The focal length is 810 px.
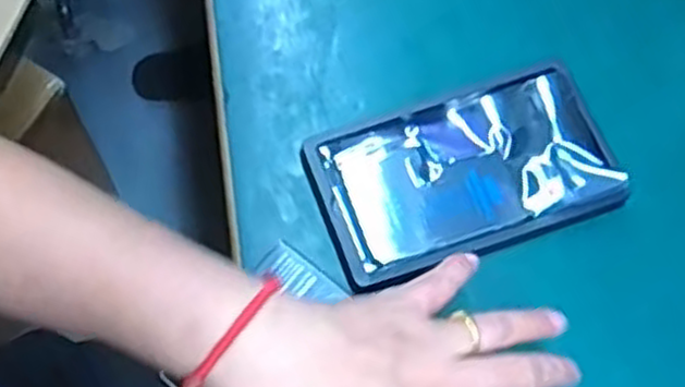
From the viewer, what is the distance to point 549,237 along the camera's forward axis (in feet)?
1.487

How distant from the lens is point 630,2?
505 millimetres

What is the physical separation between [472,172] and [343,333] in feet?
0.533

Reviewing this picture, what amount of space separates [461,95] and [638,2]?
0.410 ft

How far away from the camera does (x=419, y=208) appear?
0.451 meters

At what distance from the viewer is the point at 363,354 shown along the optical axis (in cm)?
33.3

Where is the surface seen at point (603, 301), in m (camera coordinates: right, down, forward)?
(0.139, 0.058, 0.446)

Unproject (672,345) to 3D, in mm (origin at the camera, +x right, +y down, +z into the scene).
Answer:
(173, 80, 441)

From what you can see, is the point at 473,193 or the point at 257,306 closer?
the point at 257,306

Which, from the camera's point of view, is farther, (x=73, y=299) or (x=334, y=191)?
(x=334, y=191)

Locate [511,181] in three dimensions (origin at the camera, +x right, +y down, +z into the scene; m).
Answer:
(0.094, -0.006, 0.463)

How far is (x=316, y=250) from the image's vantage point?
43.5 centimetres

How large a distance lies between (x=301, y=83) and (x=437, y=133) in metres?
0.085

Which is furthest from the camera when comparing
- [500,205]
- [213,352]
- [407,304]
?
[500,205]

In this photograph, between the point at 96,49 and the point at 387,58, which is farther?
the point at 96,49

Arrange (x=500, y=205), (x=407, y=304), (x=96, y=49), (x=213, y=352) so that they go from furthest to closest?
(x=96, y=49), (x=500, y=205), (x=407, y=304), (x=213, y=352)

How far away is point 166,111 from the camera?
4.035 feet

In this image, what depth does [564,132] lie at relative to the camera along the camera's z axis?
47.0 centimetres

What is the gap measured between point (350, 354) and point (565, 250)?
17.4 cm

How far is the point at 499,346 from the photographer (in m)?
0.371

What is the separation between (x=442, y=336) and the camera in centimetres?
35.9

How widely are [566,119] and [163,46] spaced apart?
93.8 centimetres

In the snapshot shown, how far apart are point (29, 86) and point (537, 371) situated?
67.8cm
